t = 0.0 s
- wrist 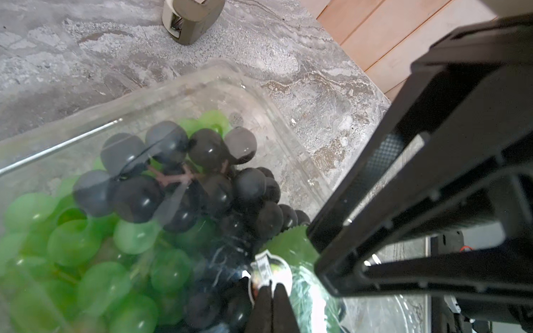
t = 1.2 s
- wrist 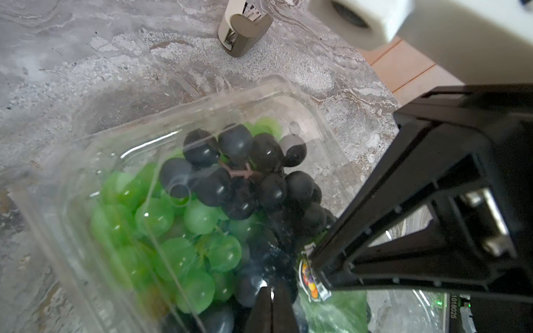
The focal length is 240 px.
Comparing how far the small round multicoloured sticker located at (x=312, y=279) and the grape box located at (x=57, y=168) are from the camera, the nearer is the small round multicoloured sticker.
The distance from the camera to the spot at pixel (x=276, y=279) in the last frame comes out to 4.9 inches.
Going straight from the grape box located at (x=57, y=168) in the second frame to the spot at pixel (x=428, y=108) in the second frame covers 7.9 inches.
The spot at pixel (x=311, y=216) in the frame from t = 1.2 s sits 5.3 inches from the camera.
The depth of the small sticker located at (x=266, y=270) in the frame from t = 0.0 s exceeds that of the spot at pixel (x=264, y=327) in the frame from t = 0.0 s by 1.0 inches.
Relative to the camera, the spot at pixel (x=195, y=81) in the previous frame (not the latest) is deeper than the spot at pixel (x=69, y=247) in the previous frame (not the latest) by 4.5 inches.
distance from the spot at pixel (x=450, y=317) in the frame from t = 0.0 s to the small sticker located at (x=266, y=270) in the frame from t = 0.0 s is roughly 12.2 inches
